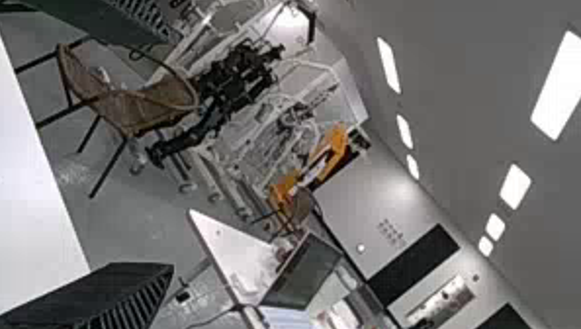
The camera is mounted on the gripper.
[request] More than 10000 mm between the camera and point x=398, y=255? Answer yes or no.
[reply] No.
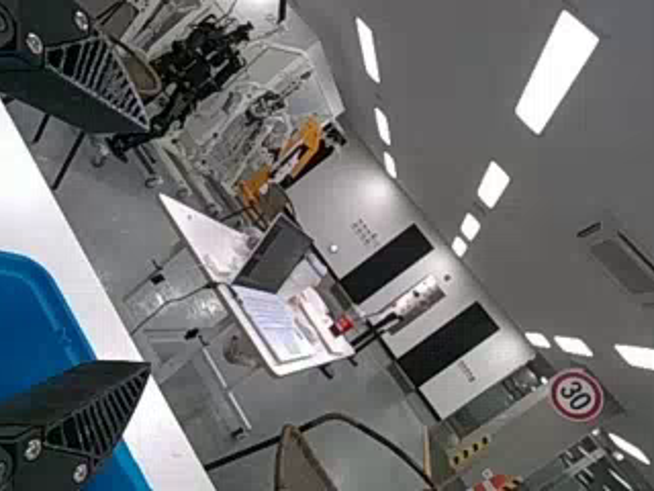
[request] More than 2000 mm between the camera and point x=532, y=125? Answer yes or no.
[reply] Yes.
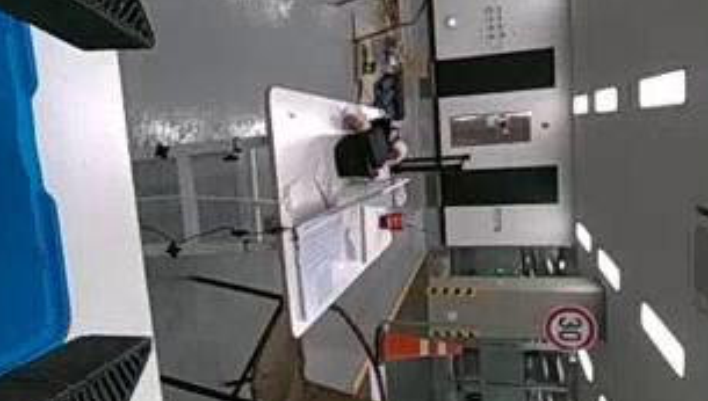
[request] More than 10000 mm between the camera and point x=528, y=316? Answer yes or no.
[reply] No.
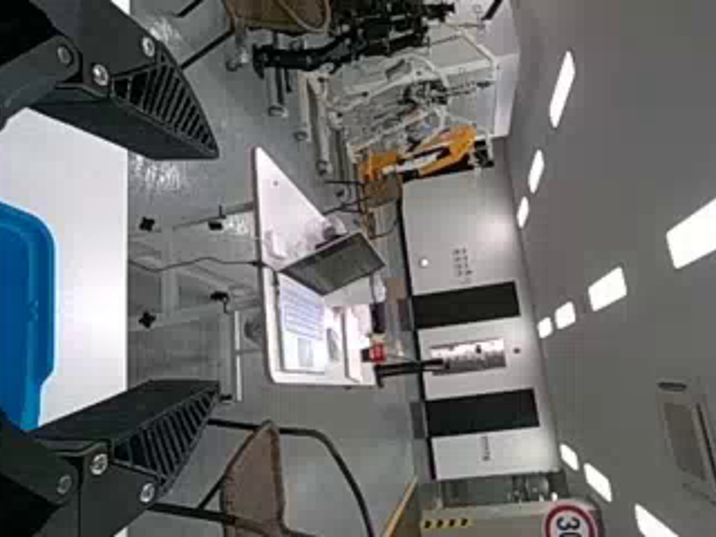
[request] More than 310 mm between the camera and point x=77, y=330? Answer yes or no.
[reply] Yes.
